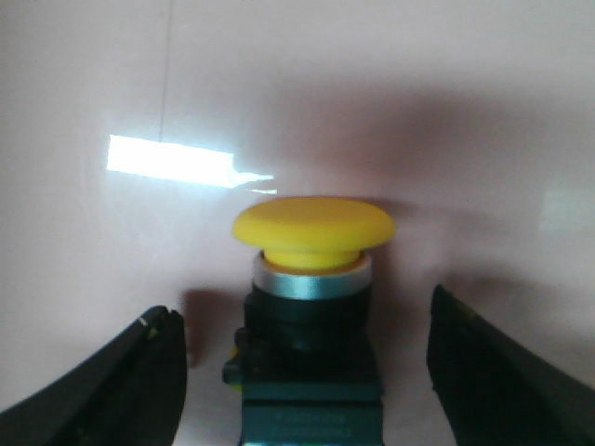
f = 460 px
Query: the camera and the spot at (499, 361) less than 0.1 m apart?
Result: yep
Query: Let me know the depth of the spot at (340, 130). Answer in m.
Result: 0.131
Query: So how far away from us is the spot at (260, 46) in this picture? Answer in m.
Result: 0.129
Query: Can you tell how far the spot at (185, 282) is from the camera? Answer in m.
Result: 0.138
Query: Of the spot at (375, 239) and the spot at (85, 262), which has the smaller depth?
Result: spot at (375, 239)
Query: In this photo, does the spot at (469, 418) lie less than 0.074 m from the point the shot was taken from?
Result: nope
